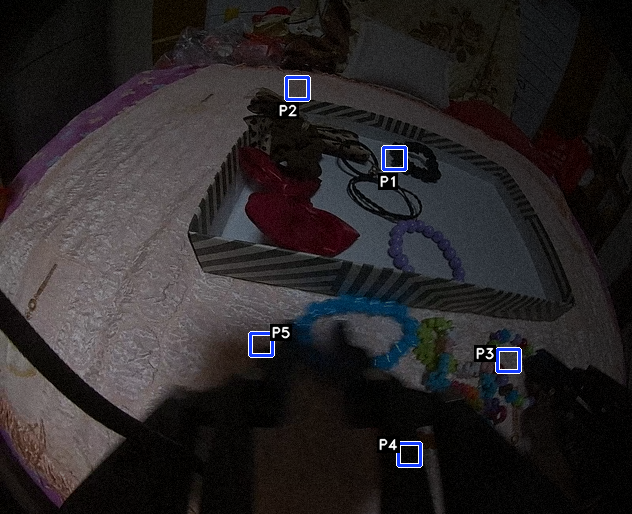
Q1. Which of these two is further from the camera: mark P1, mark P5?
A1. mark P1

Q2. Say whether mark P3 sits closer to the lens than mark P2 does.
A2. yep

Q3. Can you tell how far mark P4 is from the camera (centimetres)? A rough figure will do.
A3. 4

